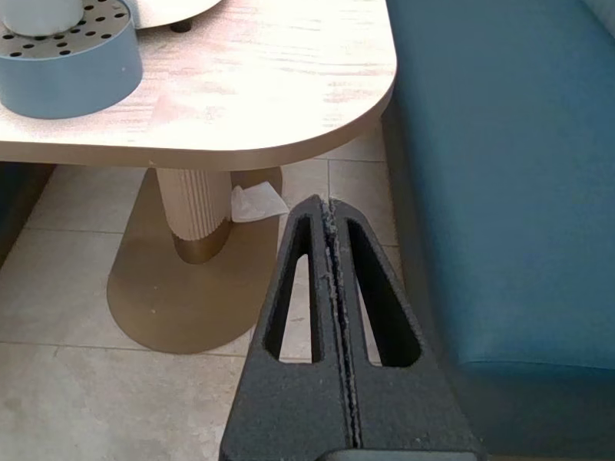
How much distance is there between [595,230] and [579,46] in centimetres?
53.9

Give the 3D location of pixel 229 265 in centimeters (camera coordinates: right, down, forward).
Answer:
(-18.5, 8.3, 114.9)

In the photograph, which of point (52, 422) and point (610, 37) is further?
point (610, 37)

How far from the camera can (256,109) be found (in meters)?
0.392

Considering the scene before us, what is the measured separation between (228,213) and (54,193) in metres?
0.502

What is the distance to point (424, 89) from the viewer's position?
93.3 cm

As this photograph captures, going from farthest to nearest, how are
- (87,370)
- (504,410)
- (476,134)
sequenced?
(87,370), (476,134), (504,410)

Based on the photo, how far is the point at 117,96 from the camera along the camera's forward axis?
38.9 cm

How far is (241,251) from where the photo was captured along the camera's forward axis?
1179 mm

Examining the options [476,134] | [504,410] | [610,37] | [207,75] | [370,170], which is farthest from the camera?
[370,170]

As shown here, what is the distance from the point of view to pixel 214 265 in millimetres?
1151

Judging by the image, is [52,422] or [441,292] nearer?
[441,292]

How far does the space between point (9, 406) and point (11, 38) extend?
2.613 feet

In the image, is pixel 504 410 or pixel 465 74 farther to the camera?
pixel 465 74

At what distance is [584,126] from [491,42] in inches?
11.96

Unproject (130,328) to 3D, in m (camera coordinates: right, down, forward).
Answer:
(-0.377, 0.208, 1.027)

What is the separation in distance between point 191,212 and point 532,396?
0.709 metres

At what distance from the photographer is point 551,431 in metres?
0.741

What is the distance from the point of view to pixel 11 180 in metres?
1.083

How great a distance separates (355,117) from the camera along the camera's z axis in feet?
1.273

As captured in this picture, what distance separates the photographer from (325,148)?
387 mm

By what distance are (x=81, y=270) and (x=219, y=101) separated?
2.873 ft

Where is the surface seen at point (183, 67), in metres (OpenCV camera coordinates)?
(-0.109, -0.141, 0.429)
